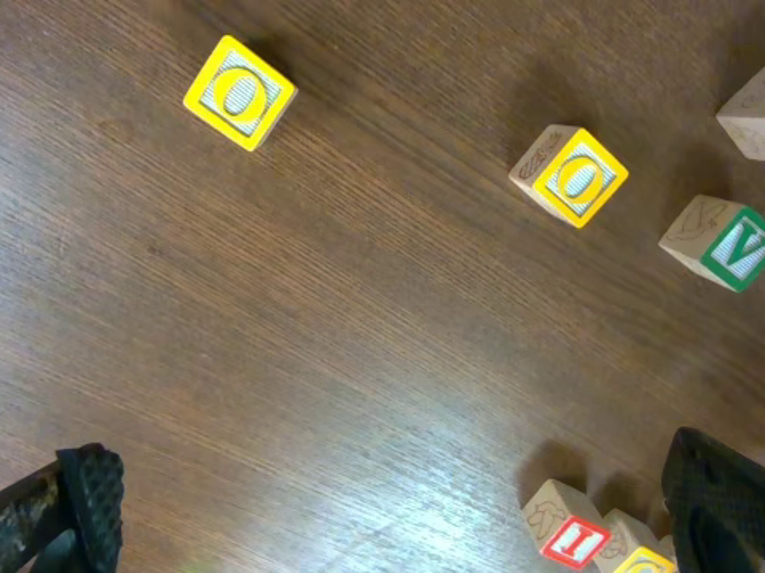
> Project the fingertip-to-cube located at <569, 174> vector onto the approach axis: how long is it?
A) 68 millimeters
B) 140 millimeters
B
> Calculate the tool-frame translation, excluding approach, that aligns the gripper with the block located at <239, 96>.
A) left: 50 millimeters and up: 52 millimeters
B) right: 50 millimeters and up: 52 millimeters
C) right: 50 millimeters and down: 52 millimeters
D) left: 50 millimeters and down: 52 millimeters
A
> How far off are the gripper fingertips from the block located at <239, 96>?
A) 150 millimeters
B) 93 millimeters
A
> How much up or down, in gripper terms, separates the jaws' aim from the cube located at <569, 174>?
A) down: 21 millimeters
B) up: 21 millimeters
B
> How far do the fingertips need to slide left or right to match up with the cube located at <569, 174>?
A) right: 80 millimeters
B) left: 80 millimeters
A
